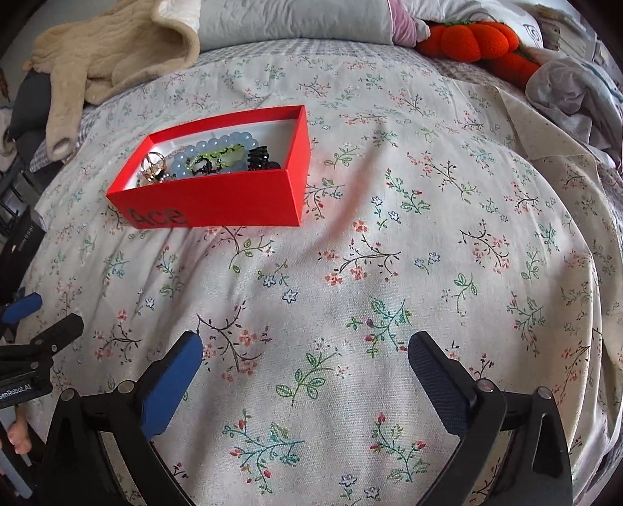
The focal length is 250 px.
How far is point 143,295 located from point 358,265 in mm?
176

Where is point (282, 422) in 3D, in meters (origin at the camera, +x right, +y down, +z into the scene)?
(-0.016, 0.094, 0.112)

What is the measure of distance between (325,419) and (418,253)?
0.132m

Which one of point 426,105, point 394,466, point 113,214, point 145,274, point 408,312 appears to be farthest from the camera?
point 426,105

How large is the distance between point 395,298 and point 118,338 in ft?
0.713

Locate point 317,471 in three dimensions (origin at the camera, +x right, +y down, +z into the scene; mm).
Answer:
(4, 121, 96)

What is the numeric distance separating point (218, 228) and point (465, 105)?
0.434 m

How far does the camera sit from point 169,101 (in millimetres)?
385

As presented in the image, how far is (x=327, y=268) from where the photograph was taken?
166 mm

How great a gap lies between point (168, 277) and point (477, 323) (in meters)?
0.241

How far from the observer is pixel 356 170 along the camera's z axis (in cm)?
22.0

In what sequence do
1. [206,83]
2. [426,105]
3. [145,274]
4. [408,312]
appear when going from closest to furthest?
[408,312]
[145,274]
[426,105]
[206,83]

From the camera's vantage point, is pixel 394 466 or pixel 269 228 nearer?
pixel 394 466

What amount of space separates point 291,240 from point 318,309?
2.19 inches

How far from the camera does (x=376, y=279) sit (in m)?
0.163

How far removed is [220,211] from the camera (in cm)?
17.9

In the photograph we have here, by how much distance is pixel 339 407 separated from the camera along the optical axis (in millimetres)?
119

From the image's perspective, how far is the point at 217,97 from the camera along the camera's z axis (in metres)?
0.368

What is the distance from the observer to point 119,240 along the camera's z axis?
202 millimetres

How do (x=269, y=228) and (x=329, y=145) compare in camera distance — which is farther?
(x=329, y=145)

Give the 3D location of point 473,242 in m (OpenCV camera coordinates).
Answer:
(0.134, -0.010, 0.173)

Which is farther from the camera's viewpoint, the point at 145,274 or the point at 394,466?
the point at 145,274

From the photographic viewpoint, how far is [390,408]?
0.116 metres
